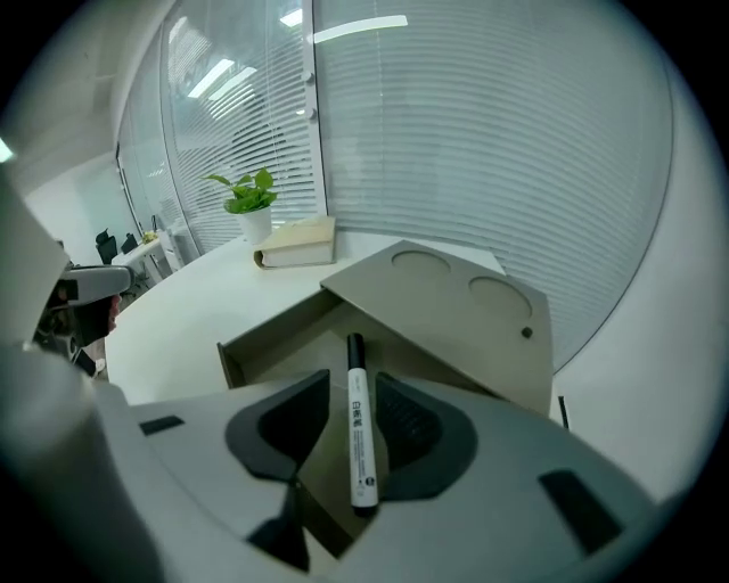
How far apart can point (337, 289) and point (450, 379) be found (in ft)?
0.481

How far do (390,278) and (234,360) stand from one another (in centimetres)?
19.0

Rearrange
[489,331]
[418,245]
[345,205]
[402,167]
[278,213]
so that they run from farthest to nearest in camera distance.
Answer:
[278,213] > [345,205] > [402,167] > [418,245] > [489,331]

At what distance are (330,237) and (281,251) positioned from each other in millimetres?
95

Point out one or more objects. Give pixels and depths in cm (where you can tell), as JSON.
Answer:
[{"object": "book", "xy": [300, 241], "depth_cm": 30.1}, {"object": "open box", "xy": [456, 308], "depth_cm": 15.4}, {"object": "plant", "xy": [252, 200], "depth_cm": 37.0}, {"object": "blinds", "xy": [478, 136]}]

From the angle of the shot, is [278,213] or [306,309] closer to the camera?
[306,309]

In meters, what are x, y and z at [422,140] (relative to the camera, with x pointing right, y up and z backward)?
(0.137, 0.335, -0.298)

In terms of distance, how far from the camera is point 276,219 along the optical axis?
1.800 feet

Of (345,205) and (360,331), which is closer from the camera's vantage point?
(360,331)

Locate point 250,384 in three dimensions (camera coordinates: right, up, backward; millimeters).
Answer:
(-109, -92, -139)

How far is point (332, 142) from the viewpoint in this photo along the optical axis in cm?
36.0

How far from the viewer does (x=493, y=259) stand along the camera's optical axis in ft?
1.120

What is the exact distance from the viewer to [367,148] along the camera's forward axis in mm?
347

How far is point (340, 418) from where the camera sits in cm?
12.0

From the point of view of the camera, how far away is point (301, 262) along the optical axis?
12.54 inches

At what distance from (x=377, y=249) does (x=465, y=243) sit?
0.239 metres

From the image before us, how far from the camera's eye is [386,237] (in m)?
0.434

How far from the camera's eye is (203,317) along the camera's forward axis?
21.2 cm
